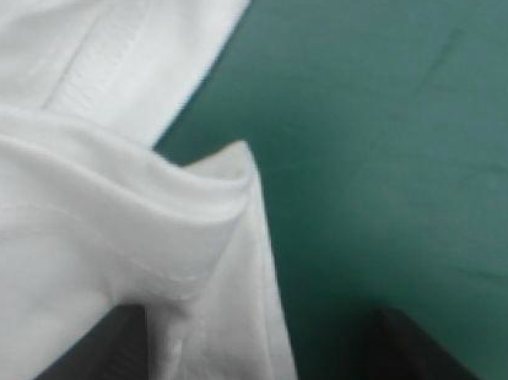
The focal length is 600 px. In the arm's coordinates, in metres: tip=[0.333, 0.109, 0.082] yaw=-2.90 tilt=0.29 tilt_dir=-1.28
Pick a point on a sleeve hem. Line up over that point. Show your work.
Sleeve hem: at (227, 280)
Spot straight below the gripper: (257, 350)
Gap right in the image ≈ -0.006 m
Gap up in the image ≈ 0.014 m
Image right, in the arm's axes = (cos(yaw), sin(yaw)) = (cos(-2.90), sin(-2.90)) = (-0.971, -0.239)
Image up, in the arm's axes = (-sin(yaw), cos(yaw)) = (0.239, -0.971)
Move = gap right × image right + gap up × image up = -0.006 × (-0.971, -0.239) + 0.014 × (0.239, -0.971) = (0.009, -0.012) m
Goal = tip + move = (0.333, 0.109) + (0.009, -0.012) = (0.342, 0.097) m
Length of the move = √(0.009² + (-0.012)²) = 0.015 m
Lined up to begin with (within 0.02 m)? 0.015 < 0.02, so yes
